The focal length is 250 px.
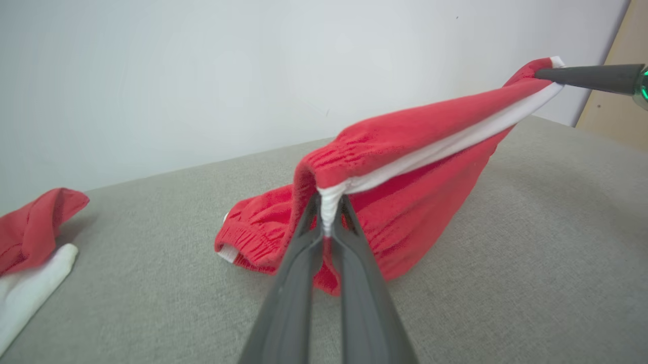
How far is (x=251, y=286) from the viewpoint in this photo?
190 mm

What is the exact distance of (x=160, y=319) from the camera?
0.563ft

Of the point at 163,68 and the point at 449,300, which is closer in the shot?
the point at 449,300

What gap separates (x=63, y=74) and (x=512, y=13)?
3.485ft

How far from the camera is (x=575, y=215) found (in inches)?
9.83

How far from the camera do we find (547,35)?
77.4 cm

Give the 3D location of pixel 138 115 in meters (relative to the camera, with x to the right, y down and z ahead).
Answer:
(-0.340, -0.110, 0.455)

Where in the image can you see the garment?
(405, 146)

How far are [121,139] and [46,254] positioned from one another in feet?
1.041

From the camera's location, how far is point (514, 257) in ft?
0.689

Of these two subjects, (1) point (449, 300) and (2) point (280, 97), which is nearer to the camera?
(1) point (449, 300)

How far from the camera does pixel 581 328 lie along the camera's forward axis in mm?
162

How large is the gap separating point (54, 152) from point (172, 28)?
30.9 centimetres

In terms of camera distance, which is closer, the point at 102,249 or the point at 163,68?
the point at 102,249

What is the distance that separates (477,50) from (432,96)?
0.613ft

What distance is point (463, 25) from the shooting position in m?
0.642

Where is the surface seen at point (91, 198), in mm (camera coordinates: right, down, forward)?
(-304, 32, 318)

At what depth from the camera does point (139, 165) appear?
489mm
